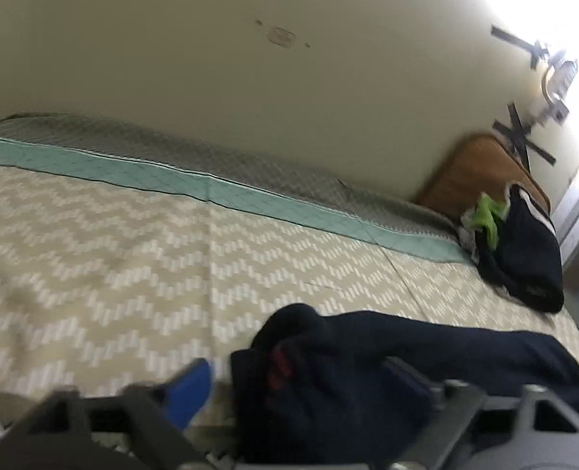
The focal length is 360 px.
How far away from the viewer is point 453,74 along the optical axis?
1.756 ft

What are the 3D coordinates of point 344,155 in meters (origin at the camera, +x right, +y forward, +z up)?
(0.090, 0.595, 0.136)

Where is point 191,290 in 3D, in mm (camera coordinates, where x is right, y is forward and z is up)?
(-81, 289, -45)

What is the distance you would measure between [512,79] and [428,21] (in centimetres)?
21.1

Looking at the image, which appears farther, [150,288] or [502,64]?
[502,64]

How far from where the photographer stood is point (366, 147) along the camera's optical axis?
0.593m

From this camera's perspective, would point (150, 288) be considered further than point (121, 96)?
No

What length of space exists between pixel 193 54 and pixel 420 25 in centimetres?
35.2

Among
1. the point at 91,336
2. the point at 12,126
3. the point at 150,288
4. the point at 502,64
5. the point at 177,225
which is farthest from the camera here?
the point at 502,64

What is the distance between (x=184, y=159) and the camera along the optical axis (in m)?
0.514

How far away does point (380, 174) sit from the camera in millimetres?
623

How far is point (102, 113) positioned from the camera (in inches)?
19.03

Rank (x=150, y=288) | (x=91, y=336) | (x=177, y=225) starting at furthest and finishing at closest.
1. (x=177, y=225)
2. (x=150, y=288)
3. (x=91, y=336)

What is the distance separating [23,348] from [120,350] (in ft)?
0.238

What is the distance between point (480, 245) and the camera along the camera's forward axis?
1.870 feet

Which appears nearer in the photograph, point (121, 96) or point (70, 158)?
point (70, 158)

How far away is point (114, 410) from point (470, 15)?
2.231 feet

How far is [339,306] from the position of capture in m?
0.327

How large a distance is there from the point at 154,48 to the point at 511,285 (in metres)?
0.672

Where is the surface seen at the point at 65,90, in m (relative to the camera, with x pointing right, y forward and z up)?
(-0.344, 0.448, 0.235)

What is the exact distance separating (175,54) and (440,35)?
1.361 ft

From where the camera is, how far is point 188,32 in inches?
17.68

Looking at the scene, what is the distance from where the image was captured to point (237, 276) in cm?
31.3
